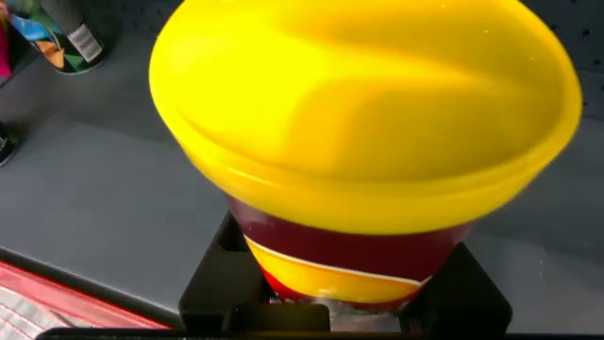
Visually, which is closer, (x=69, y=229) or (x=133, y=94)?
(x=69, y=229)

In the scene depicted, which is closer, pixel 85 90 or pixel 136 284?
pixel 136 284

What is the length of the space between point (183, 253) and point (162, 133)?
0.130 meters

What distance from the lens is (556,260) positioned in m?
0.237

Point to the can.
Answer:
(367, 123)

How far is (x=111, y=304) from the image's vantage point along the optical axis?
0.234 meters

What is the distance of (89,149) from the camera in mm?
299

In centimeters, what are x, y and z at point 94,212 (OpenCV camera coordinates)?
(-17.5, 3.3, 26.2)

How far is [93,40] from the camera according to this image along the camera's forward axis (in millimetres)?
351

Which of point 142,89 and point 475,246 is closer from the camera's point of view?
point 475,246

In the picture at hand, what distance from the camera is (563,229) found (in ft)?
0.819

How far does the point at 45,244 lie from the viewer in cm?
24.7

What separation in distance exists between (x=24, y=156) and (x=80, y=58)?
0.124 metres

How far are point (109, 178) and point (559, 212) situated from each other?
389 millimetres

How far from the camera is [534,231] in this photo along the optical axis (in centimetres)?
24.9

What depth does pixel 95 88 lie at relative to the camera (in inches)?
13.64

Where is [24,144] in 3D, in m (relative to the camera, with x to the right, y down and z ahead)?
(-0.273, -0.028, 0.305)

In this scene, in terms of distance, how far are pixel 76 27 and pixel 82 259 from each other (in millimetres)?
246
